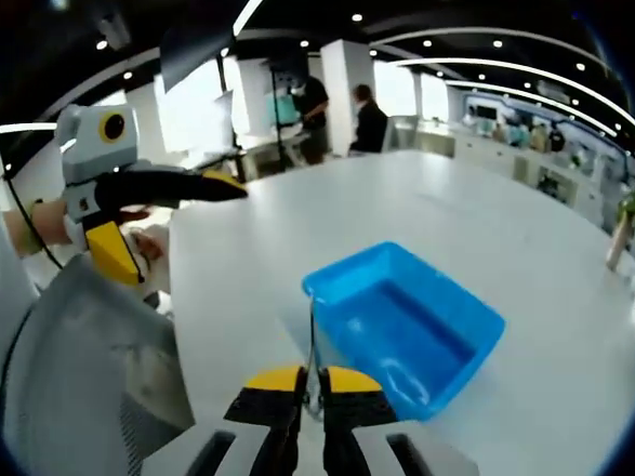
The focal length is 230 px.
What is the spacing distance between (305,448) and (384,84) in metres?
5.409

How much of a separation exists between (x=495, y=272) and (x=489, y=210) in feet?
0.867

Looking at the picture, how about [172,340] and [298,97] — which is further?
[298,97]

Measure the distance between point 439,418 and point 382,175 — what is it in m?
0.673

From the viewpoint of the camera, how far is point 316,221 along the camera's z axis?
45.1 cm

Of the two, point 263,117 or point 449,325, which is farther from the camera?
point 263,117

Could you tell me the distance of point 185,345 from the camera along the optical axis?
0.706ft

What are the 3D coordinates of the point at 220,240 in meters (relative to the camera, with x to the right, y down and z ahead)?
(-0.193, 0.004, 0.426)

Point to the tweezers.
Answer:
[312,340]

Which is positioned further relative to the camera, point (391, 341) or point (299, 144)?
point (299, 144)

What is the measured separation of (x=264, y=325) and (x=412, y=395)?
0.570 feet

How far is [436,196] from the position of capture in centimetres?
52.5

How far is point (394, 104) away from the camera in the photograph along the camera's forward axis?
4.291 metres

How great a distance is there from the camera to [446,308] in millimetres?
201

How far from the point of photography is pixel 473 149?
196.6 centimetres

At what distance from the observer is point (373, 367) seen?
0.150 metres

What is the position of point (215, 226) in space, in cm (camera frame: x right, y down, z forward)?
(-23.2, -2.8, 48.8)

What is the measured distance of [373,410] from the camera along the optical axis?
0.190ft
